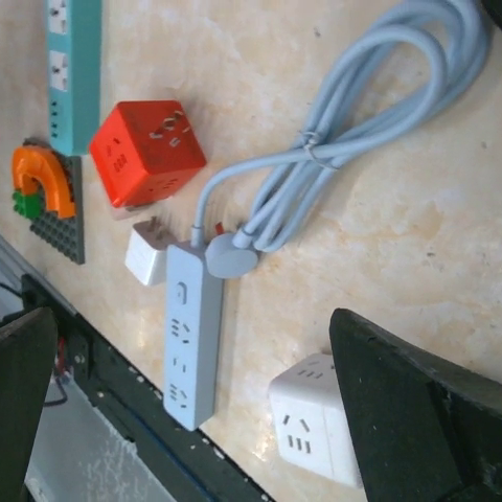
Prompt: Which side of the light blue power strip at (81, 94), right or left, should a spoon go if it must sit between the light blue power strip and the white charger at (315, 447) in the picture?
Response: Right

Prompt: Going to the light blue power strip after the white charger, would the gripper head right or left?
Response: Left

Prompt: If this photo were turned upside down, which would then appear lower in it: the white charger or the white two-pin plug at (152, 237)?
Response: The white two-pin plug

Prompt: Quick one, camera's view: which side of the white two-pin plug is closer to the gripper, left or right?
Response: Right

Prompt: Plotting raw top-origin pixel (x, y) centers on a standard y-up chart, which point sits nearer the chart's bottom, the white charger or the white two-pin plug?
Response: The white two-pin plug

